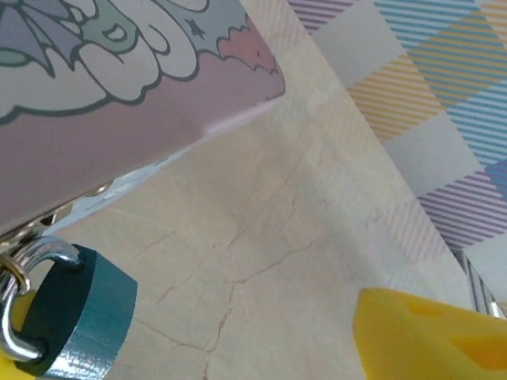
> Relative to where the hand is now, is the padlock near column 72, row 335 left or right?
left
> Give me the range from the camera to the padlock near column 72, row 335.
0.076 metres
